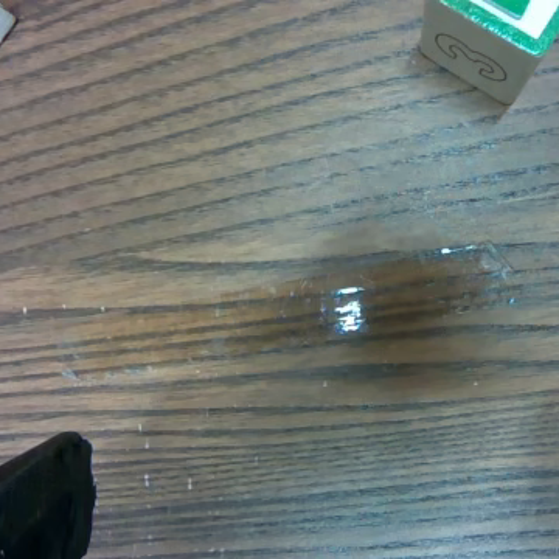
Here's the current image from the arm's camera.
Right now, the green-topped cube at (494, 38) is 9.3 centimetres from the gripper tips.
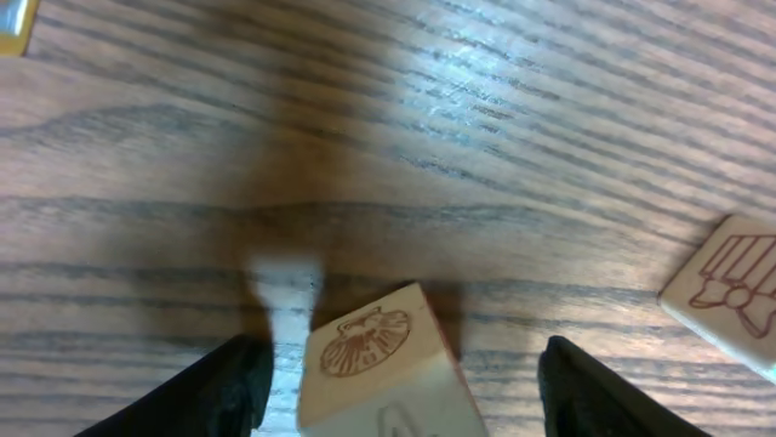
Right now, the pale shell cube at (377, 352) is 1.7 centimetres from the gripper tips.
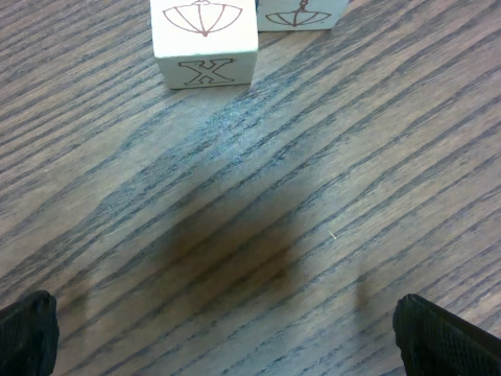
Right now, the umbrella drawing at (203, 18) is 8.2 centimetres from the gripper tips.
